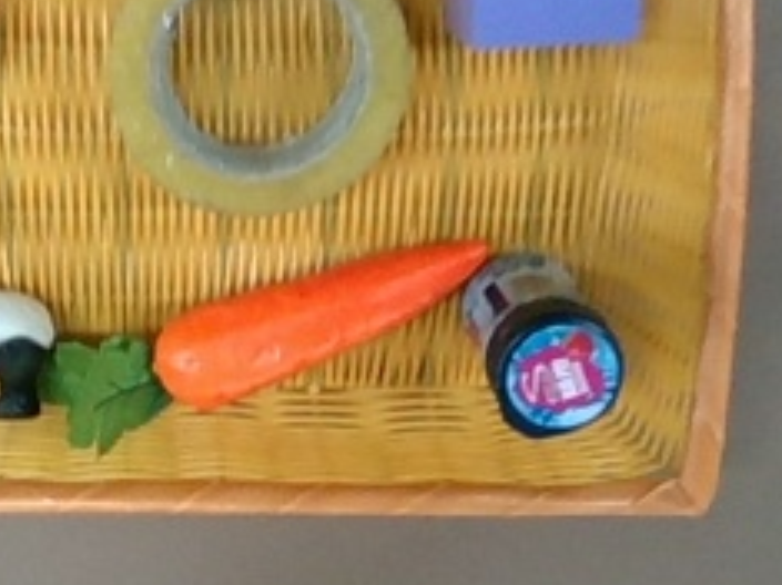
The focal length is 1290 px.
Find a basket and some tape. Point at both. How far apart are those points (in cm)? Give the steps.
Basket: pixel (593, 154), depth ≈ 52.8 cm
Tape: pixel (311, 164), depth ≈ 48.5 cm
Gap in the image plane ≈ 11.9 cm
Depth gap = 52.8 − 48.5 = 4.3 cm
Straight-line distance = √(gap in the image plane² + depth gap²) = √(11.9² + 4.3²) = 12.7 cm
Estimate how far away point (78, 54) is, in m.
0.523
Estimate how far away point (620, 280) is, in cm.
53.1
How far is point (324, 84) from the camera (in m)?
0.527
